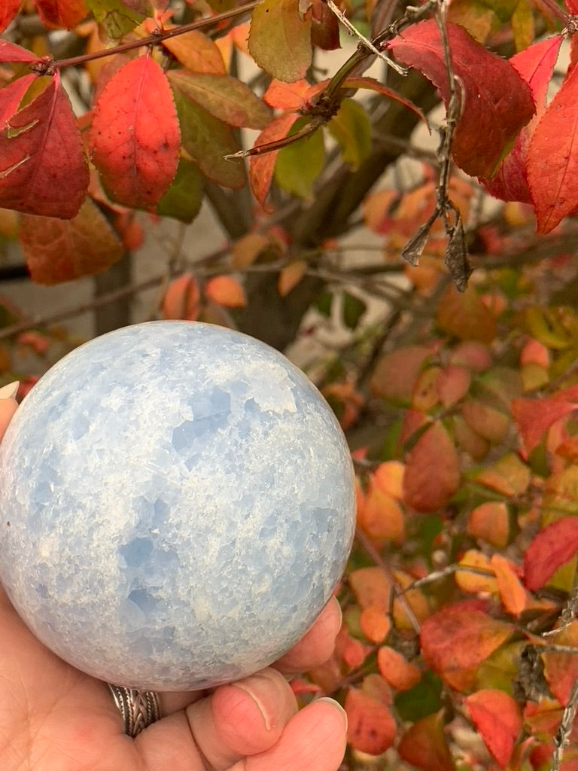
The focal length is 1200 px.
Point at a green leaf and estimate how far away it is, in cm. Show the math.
Pixel: (223, 98)
Edge pixels: (168, 71), (269, 120)
Size in pixels = √((269 − 168)² + (120 − 71)²) = 112 px
Physical size ≈ 2.6 cm
Depth = focal length × physical size / size in pixels = 1200 × 2.6 / 112 = 27.9 cm
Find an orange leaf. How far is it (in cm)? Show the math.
Pixel: (135, 135)
Edge pixels: (135, 207), (138, 58)
Size in pixels = √((138 − 135)² + (207 − 58)²) = 149 px
Physical size ≈ 3.2 cm
Depth = focal length × physical size / size in pixels = 1200 × 3.2 / 149 = 25.8 cm
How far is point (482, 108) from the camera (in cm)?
22.7
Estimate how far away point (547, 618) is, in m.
0.302
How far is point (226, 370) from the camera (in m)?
0.261
